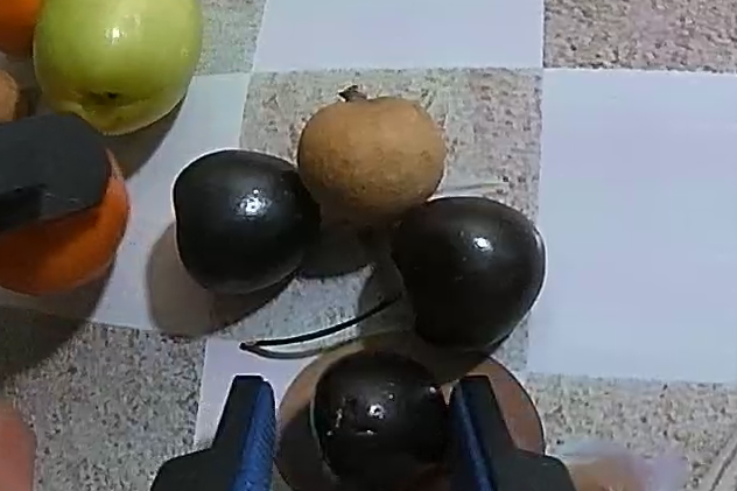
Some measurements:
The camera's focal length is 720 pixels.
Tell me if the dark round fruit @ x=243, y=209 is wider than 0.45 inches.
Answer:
Yes.
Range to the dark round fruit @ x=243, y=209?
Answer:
5.3 inches.
